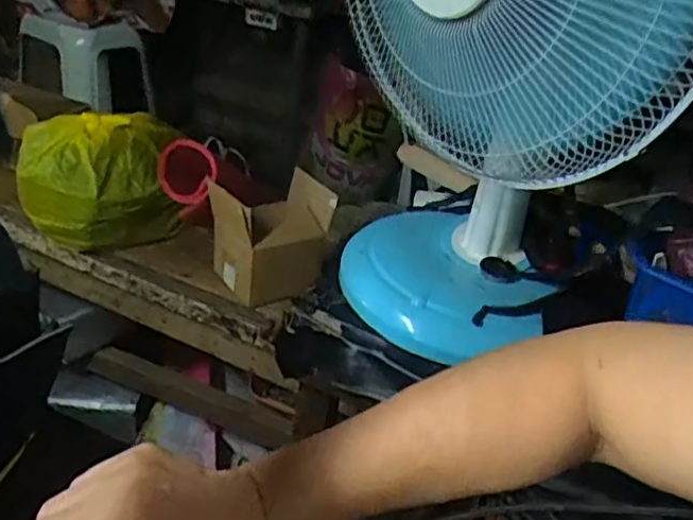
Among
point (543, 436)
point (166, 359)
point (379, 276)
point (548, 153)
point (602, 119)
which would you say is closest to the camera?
point (543, 436)

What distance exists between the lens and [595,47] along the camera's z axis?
0.441 metres

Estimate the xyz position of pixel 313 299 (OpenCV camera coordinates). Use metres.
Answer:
(-0.037, 0.045, 0.753)

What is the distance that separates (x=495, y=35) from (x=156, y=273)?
749 mm

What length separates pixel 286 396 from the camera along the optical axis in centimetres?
111.0

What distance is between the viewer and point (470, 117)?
57.4cm

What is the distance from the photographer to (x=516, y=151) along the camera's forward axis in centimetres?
54.3

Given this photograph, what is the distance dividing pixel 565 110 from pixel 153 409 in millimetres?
1032

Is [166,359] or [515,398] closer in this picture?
[515,398]

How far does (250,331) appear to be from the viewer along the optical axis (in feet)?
3.347

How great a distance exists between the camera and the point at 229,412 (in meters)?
1.183

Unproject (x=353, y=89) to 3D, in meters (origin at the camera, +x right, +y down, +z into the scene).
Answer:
(0.024, -0.520, 2.023)

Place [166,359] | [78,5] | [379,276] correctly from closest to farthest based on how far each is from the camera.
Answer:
[379,276] < [166,359] < [78,5]

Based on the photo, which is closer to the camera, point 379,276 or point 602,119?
point 602,119

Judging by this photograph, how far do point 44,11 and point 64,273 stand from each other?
3.716ft

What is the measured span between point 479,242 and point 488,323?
0.132 metres

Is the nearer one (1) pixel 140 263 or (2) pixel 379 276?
(2) pixel 379 276

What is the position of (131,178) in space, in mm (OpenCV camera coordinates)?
(-346, -131, 1085)

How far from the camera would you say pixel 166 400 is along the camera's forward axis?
1266 mm

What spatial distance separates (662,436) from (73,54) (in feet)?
6.656

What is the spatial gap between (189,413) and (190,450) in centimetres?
8.1

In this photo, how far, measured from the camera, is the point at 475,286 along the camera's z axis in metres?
0.726

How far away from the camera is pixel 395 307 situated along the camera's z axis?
0.705 m
